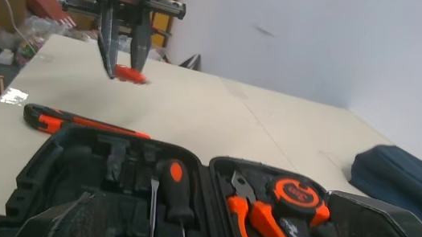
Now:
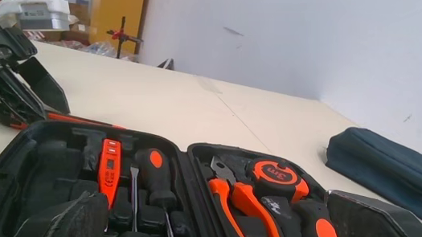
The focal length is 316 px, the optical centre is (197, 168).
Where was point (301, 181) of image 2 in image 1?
[323, 203]
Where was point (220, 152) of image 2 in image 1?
[242, 167]
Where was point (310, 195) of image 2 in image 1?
[330, 218]
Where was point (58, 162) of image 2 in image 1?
[81, 170]
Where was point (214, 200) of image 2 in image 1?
[231, 220]
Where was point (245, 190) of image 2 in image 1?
[264, 211]
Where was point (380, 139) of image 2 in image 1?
[409, 159]
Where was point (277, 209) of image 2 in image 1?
[295, 233]
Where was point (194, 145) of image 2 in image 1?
[216, 159]
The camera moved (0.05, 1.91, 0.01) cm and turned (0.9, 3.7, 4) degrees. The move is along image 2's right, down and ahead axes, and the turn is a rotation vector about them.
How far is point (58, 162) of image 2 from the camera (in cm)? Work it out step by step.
Same point in image 1: (81, 170)
Lens distortion: small
Without the rotation = (81, 170) rotated by (-0.9, -3.7, -4) degrees = (58, 184)
Shift in y = 184 − 162 = 22 px
Pixels from centre = 184 − 168 = 16 px
Depth = (focal length × move down − pixels from centre × move ahead) ÷ shift = (316 × 1.91 − 16 × 0.01) ÷ 22 = (603.56 − 0.16) ÷ 22 = 603.4 ÷ 22 = 27.4 cm
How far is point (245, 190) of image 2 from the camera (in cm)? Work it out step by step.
Same point in image 1: (264, 211)
Lens distortion: small
Without the rotation = (264, 211) rotated by (-0.9, -3.7, -4) degrees = (246, 211)
Shift in y = 211 − 190 = 21 px
Pixels from centre = 211 − 168 = 43 px
Depth = (focal length × move down − pixels from centre × move ahead) ÷ shift = (316 × 1.91 − 43 × 0.01) ÷ 21 = (603.56 − 0.43) ÷ 21 = 603.13 ÷ 21 = 28.7 cm
